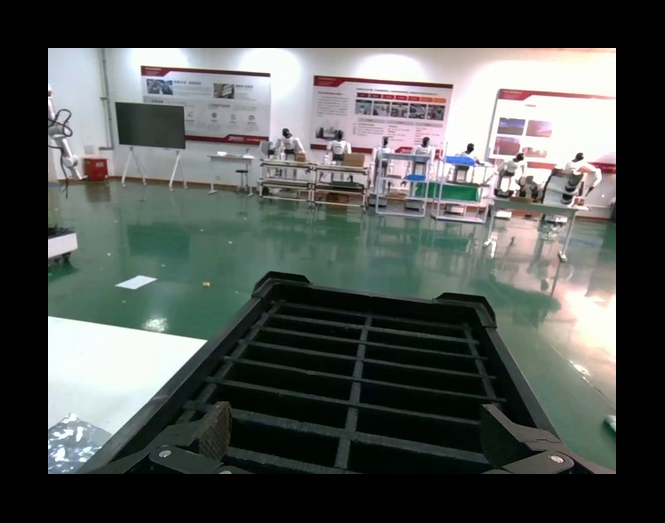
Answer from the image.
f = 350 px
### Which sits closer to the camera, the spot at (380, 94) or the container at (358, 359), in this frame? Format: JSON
{"estimate": "container at (358, 359)"}

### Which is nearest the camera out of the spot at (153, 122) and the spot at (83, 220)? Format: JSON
{"estimate": "spot at (83, 220)"}

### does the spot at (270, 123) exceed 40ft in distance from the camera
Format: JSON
{"estimate": false}

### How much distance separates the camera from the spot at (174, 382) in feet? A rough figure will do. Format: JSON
{"estimate_ft": 1}

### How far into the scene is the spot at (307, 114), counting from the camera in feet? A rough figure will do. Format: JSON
{"estimate_ft": 21}

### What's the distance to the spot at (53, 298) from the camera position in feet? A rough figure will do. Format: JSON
{"estimate_ft": 8}

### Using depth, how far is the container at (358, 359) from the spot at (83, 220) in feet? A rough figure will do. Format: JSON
{"estimate_ft": 17}

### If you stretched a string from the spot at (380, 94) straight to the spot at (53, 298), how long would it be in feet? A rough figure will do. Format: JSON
{"estimate_ft": 19}

